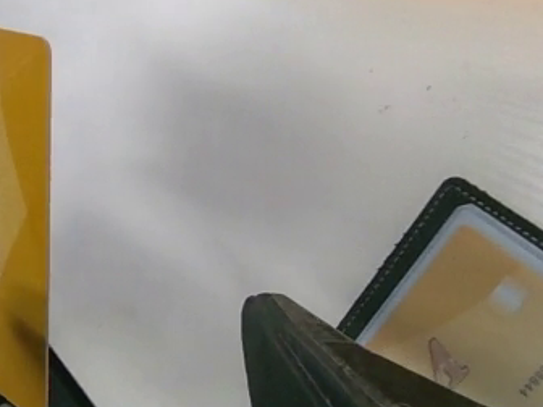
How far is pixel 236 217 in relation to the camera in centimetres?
32.7

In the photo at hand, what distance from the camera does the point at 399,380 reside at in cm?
9.8

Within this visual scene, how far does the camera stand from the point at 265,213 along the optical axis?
316 millimetres

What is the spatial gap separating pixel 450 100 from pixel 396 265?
6.3 cm

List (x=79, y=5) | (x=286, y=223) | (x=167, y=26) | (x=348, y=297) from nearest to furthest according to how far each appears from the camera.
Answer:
(x=348, y=297) < (x=286, y=223) < (x=167, y=26) < (x=79, y=5)

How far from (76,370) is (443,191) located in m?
0.228

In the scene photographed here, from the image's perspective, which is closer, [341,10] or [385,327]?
[385,327]

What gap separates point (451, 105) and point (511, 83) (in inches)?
0.82

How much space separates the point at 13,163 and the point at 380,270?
163mm

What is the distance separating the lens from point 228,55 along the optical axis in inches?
14.14

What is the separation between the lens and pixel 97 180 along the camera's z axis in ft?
1.345

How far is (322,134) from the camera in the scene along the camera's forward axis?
30.6cm

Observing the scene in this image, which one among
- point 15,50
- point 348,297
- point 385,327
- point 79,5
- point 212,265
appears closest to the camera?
point 15,50

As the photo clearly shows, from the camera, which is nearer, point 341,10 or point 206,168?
point 341,10

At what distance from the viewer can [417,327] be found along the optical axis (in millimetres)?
248

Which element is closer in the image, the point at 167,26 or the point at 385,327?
the point at 385,327

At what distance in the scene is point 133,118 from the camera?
1.315ft

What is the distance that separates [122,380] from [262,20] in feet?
0.637

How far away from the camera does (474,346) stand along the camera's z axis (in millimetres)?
235

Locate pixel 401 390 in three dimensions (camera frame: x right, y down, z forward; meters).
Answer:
(0.016, 0.024, 0.094)

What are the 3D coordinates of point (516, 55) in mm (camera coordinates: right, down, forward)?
(80, -50, 260)

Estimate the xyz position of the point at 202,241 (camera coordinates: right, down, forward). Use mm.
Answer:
(-34, 18, 337)

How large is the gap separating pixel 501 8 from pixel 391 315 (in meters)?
0.115
